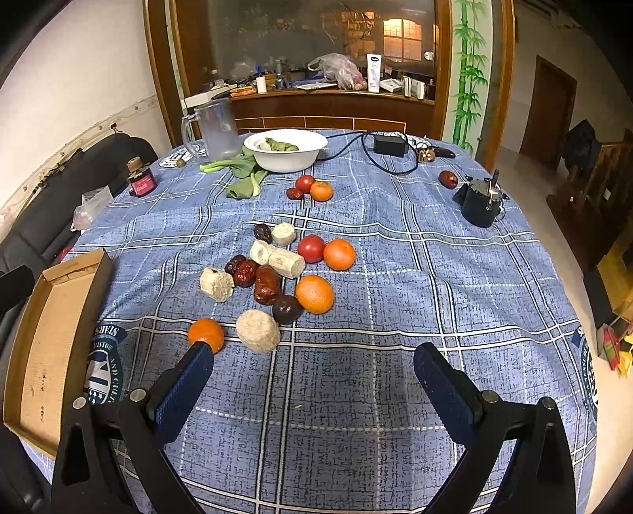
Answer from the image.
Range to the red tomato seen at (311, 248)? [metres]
0.256 metres.
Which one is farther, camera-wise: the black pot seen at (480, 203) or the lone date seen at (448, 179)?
The lone date.
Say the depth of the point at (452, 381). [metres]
0.071 metres.
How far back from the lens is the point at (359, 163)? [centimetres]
43.8 centimetres.
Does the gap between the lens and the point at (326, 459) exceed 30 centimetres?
No.
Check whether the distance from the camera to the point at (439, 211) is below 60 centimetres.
Yes.
